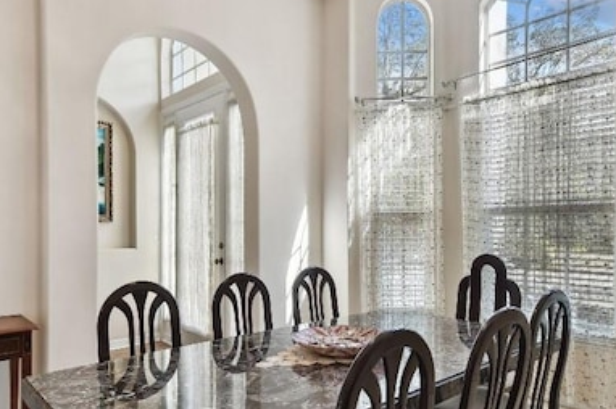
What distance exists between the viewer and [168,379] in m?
1.70

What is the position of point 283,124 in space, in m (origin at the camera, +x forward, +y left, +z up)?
(3.94, 0.20, 0.62)

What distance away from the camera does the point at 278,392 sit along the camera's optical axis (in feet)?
5.18

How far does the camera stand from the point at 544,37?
3.53 meters

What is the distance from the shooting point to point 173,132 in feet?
16.9

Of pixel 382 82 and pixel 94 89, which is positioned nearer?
pixel 94 89

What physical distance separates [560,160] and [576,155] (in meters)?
0.10

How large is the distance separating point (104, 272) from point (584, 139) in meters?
4.19

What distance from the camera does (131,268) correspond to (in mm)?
5018

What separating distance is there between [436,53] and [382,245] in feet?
5.27

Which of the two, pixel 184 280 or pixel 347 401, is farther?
pixel 184 280

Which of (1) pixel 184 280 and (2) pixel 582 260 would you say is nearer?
(2) pixel 582 260

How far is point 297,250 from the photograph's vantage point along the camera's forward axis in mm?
4012

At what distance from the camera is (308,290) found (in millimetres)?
2841

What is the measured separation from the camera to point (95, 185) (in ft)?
9.43

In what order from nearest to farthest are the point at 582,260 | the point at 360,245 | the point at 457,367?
the point at 457,367 → the point at 582,260 → the point at 360,245

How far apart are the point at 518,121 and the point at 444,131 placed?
0.60 m

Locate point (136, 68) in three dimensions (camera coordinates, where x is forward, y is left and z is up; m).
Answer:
(5.15, 1.76, 1.40)

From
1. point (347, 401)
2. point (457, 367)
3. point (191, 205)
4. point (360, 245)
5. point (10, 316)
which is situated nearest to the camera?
point (347, 401)

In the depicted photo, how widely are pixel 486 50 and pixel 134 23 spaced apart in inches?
100

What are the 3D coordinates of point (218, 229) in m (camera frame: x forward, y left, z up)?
(4.57, 0.82, -0.23)

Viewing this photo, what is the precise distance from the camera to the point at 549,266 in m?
3.34

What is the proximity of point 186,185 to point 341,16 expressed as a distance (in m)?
2.19
